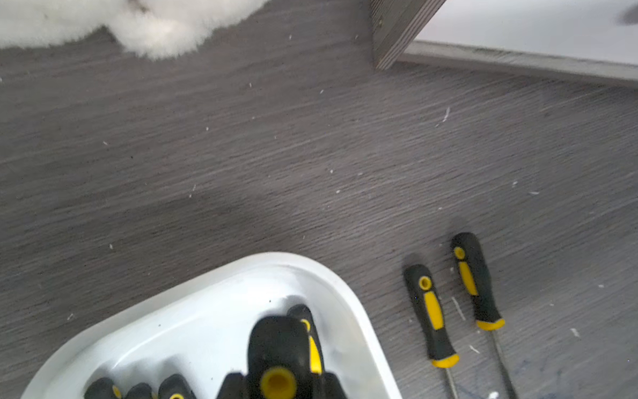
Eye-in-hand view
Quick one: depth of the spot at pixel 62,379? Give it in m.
It's about 0.149m away.
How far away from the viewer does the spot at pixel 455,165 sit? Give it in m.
About 0.293m.
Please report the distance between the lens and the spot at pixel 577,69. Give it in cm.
Its depth is about 31.9cm.
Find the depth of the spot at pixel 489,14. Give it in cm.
25.5cm or so.
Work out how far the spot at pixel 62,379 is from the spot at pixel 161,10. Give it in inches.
Looks like 7.6in.
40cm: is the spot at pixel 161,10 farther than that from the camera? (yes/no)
no
